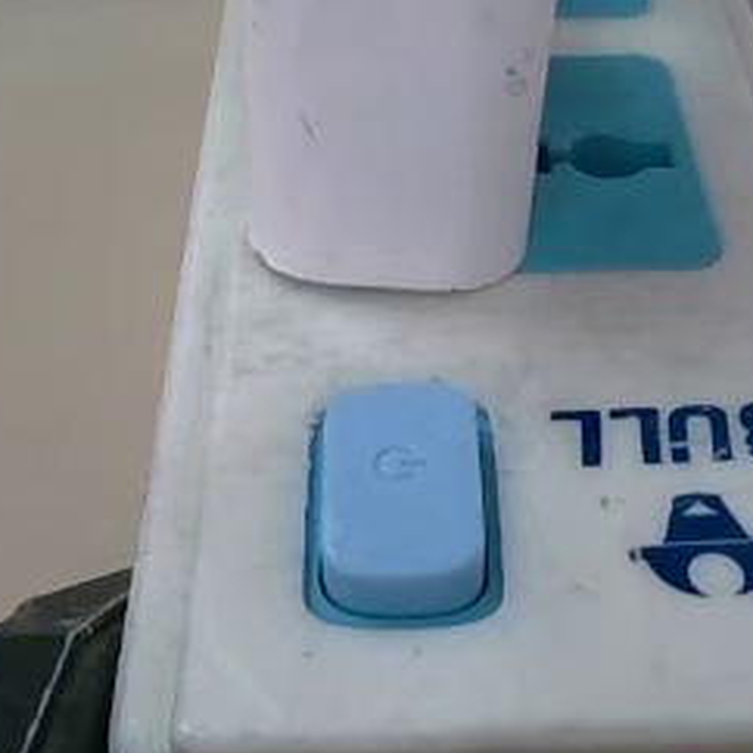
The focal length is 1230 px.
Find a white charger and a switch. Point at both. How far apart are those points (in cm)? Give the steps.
White charger: at (387, 32), depth ~ 8.0 cm
Switch: at (399, 508), depth ~ 7.8 cm
Offset across the image ~ 3.1 cm
Depth offset = 8.0 - 7.8 = 0.2 cm
Distance = sqrt(offset across the image**2 + depth offset**2) = sqrt(3.1**2 + 0.2**2) = 3.1 cm
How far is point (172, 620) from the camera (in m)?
0.07
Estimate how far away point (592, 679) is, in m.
0.07
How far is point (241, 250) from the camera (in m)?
0.10
